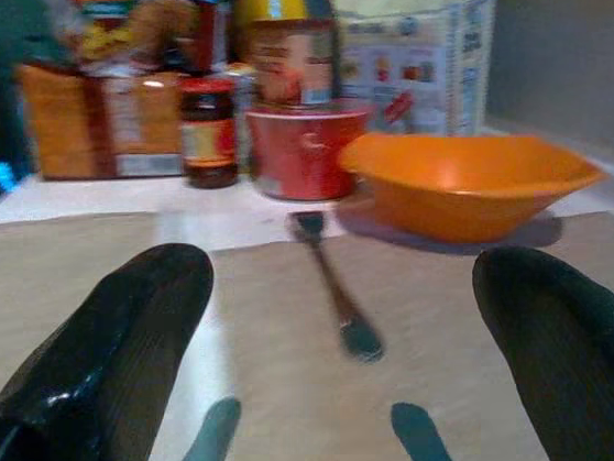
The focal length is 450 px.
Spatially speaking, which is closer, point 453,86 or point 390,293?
point 390,293

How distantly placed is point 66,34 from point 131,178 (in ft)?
0.524

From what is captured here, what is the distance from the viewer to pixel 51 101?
46.4 cm

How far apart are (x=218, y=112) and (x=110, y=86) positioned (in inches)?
4.75

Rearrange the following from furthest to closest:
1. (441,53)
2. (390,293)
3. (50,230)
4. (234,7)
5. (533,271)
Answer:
(234,7) > (441,53) > (50,230) > (390,293) > (533,271)

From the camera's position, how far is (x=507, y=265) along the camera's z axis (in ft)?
0.296

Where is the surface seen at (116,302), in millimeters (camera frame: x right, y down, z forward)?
(-29, 11, 69)

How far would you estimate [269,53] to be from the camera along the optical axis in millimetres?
434

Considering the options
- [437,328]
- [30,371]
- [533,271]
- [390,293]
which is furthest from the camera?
[390,293]

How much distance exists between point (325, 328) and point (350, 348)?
2.0 cm

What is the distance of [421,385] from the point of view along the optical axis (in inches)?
7.94

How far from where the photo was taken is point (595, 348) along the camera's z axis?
65mm

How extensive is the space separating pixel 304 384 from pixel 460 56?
1.170ft

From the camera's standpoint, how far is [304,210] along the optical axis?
414 millimetres

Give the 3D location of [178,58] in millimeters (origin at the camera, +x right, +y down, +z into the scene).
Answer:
(-138, -185, 479)

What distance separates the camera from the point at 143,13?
445mm

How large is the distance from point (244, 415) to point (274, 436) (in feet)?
0.056

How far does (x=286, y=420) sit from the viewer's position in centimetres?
18.4

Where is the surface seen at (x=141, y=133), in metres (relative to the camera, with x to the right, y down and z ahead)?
(-0.180, -0.106, 0.487)

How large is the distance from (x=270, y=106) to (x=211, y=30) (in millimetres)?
111

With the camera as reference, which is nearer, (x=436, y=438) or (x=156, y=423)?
(x=156, y=423)

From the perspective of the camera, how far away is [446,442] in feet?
0.570

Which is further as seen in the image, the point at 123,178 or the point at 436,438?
the point at 123,178
